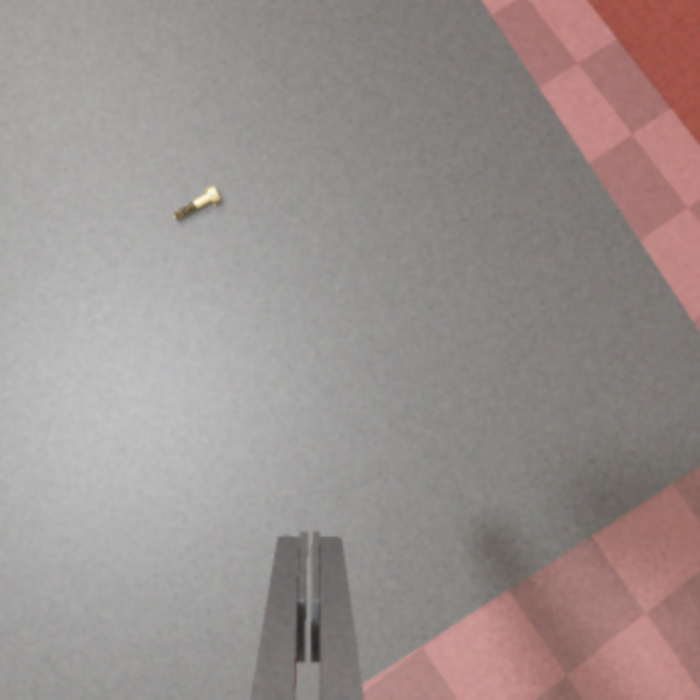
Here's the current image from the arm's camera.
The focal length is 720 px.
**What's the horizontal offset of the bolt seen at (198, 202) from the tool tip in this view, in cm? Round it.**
left 6 cm

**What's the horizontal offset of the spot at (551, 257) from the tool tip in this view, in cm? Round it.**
right 12 cm

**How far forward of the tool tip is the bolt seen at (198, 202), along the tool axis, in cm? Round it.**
27 cm

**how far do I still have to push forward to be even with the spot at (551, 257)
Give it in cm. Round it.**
27 cm

